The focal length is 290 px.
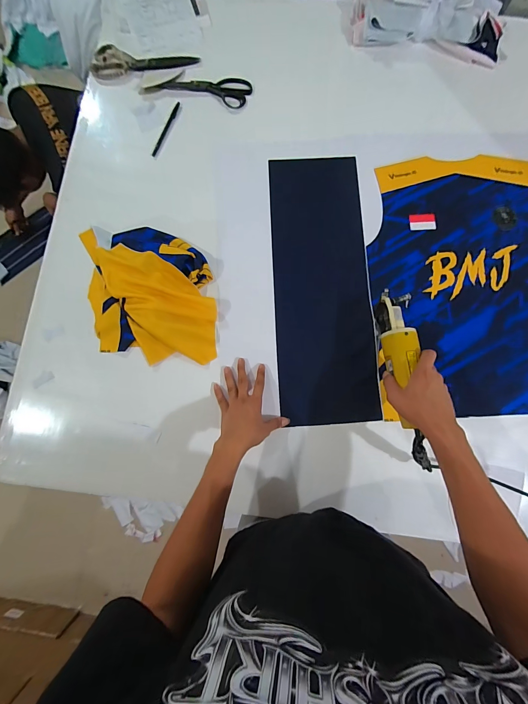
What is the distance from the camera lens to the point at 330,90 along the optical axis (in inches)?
27.40

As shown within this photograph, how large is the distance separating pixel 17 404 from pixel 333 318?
64.0 centimetres

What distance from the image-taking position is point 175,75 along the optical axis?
2.237 feet

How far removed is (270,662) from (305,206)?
0.700 m

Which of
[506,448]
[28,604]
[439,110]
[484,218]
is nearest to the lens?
[506,448]

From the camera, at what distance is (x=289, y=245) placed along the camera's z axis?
0.627 m

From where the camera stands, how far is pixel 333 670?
20.1 centimetres

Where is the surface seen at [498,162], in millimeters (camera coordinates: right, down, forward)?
(523, -422, 649)

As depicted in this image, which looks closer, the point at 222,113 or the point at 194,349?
the point at 194,349

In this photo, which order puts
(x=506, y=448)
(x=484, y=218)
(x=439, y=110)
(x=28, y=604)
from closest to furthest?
1. (x=506, y=448)
2. (x=484, y=218)
3. (x=439, y=110)
4. (x=28, y=604)

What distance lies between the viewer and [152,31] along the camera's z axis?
0.708 m

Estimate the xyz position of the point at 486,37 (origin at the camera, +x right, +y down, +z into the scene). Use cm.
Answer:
(50.9, -71.8, 66.5)

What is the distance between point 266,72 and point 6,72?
1.967 metres

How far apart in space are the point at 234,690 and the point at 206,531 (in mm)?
243

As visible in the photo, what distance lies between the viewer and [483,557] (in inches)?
13.88

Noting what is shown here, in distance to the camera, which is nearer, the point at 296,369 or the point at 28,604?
the point at 296,369

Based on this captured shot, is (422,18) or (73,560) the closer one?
(422,18)

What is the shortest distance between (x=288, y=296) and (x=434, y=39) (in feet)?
2.295

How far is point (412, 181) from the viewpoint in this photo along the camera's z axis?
65.0cm

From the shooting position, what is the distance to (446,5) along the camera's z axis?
24.93 inches

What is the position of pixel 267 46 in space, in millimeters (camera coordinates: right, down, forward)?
(9, -720, 686)

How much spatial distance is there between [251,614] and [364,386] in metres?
0.434

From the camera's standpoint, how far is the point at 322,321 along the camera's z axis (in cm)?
60.8
